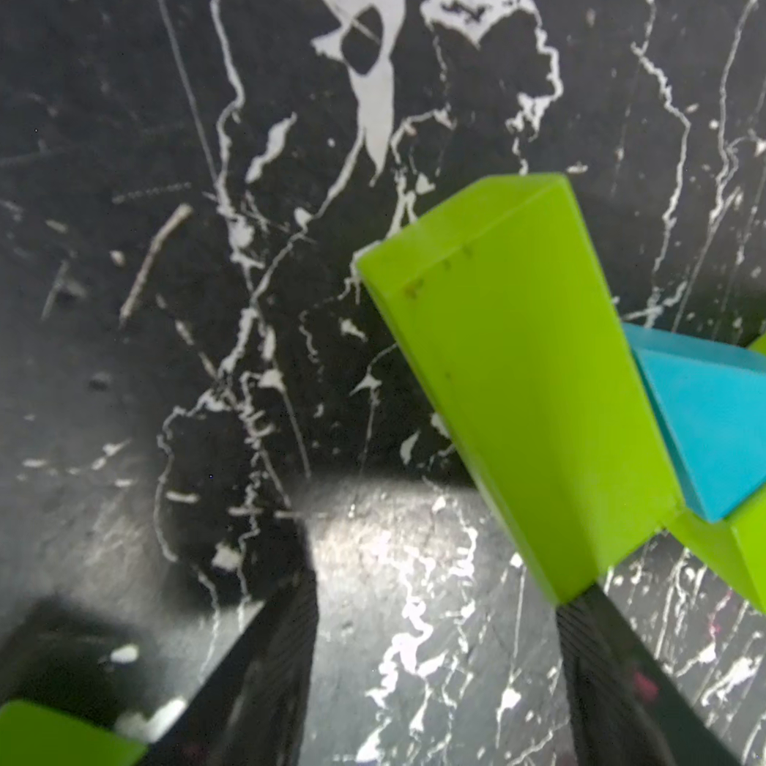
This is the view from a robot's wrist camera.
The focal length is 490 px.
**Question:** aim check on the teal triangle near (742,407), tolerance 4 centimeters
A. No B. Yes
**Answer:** A. No

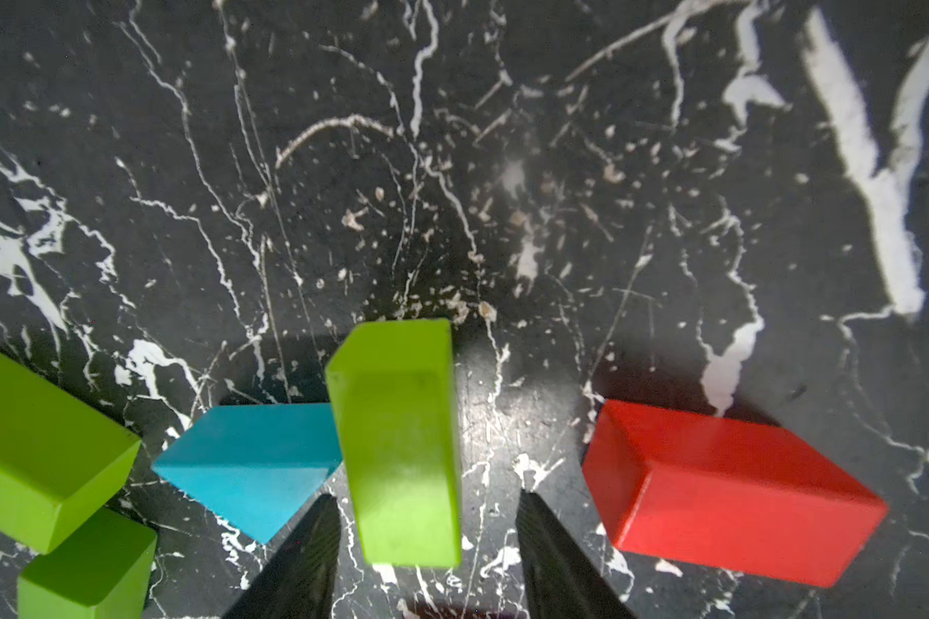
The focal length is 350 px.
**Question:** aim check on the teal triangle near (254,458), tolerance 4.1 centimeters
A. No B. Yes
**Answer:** A. No

